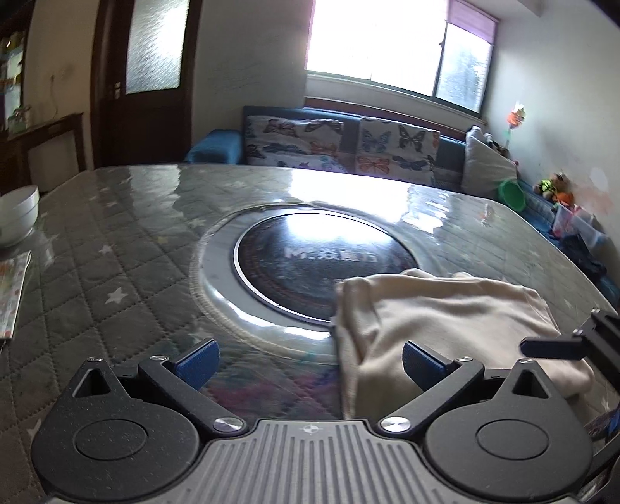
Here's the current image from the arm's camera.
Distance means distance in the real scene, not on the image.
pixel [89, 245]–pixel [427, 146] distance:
201 cm
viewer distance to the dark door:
158 cm
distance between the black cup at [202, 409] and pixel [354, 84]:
no black cup in this image
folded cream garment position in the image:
[446, 310]
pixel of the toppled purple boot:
toppled purple boot not visible
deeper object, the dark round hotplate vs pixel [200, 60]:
pixel [200, 60]
